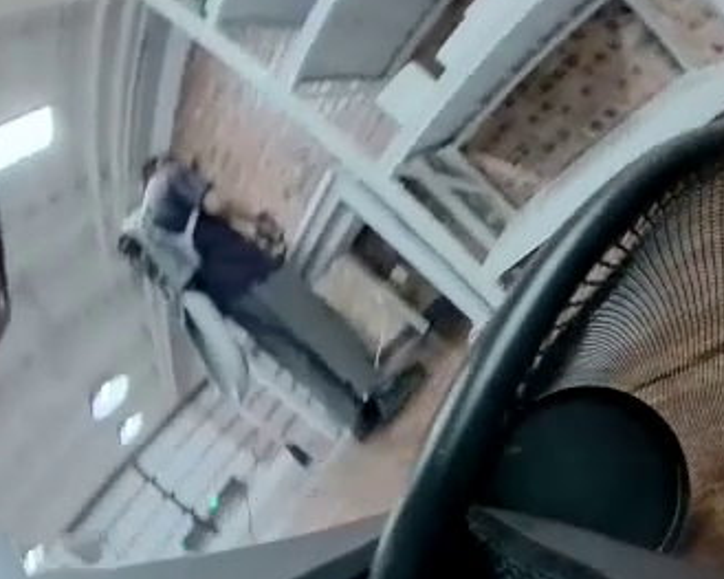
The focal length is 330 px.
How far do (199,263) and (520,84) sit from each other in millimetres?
1313

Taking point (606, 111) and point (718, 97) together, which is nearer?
point (718, 97)

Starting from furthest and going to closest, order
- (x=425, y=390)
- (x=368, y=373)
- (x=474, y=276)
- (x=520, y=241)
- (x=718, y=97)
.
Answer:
1. (x=368, y=373)
2. (x=425, y=390)
3. (x=474, y=276)
4. (x=520, y=241)
5. (x=718, y=97)

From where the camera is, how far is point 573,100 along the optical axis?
982mm

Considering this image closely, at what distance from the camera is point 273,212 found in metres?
2.11

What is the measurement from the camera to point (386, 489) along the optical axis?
2.437 ft

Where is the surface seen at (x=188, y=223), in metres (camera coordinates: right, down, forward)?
(-0.632, -0.246, 1.232)

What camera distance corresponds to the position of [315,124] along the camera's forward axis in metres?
0.99

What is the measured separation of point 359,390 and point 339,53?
117.3 centimetres

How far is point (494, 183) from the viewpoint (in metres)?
1.32

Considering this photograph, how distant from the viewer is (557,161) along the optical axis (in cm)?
111.9

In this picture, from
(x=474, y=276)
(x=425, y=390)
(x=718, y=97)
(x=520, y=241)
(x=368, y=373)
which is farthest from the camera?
(x=368, y=373)

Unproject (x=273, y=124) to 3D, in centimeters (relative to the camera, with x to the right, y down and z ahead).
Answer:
(-49.3, -87.3, 179.4)

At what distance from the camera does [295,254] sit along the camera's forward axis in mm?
1395

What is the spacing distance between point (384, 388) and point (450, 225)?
2.653ft

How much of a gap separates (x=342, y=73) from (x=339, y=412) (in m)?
1.25

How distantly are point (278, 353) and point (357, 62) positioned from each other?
109.2 cm

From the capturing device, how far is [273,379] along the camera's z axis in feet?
5.62

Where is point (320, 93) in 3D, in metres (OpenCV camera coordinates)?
(-0.169, -0.667, 1.129)

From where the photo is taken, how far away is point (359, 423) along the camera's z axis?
4.033 ft

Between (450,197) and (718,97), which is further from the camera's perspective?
(450,197)

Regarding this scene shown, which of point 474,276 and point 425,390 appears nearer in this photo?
point 474,276

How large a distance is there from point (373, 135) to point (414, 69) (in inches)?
28.03
